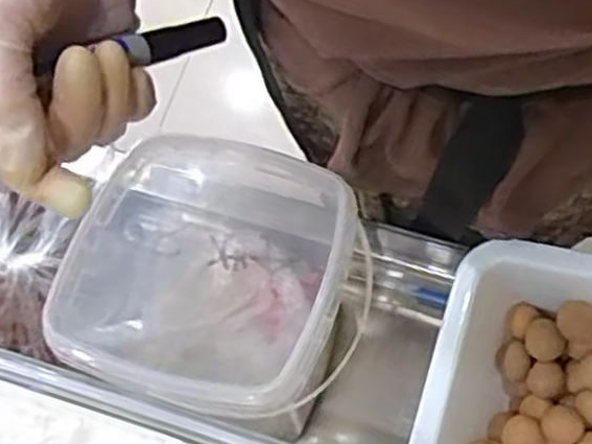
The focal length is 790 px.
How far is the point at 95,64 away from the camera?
1.093 feet

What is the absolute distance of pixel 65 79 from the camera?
1.086 feet

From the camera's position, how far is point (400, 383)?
555 mm

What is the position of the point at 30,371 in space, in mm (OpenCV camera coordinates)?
(-136, 76, 434)

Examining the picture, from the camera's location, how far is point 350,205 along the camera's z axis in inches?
17.33

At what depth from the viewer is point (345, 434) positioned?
54.4 centimetres

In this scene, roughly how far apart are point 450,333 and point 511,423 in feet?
0.23

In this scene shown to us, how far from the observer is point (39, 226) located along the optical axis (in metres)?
0.55

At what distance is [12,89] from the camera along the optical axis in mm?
312

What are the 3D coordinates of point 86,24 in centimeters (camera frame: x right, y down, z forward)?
(-9.1, -8.7, 35.1)

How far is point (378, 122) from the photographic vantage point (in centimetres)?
39.5

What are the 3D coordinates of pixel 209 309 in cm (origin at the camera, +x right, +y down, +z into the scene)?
(-5.1, 5.3, 49.9)

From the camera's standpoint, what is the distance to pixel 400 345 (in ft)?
1.84
